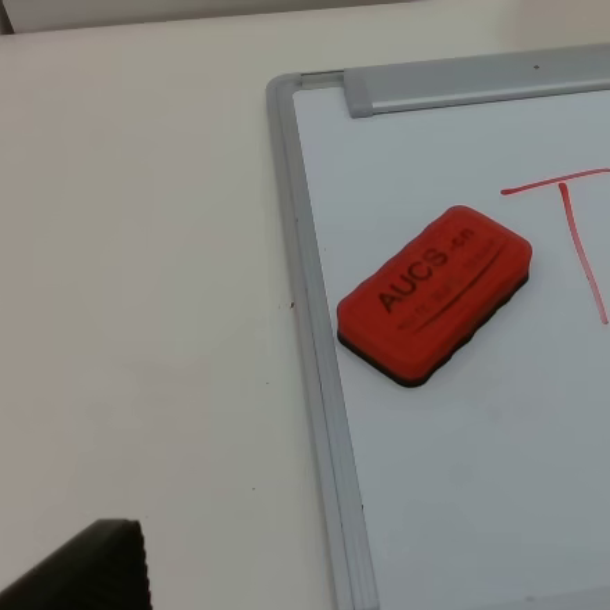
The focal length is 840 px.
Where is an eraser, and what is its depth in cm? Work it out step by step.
Position in the image: (438, 290)
Endpoints: (398, 254), (473, 332)
Span in pixels = sqrt((473 - 398)**2 + (332 - 254)**2) = 108 px
True span ~ 5.8 cm
Distance = focal length * true span / span in pixels = 840 * 5.8 / 108 = 45.1 cm
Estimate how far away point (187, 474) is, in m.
0.388
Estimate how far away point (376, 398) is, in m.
0.419
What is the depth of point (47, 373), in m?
0.422
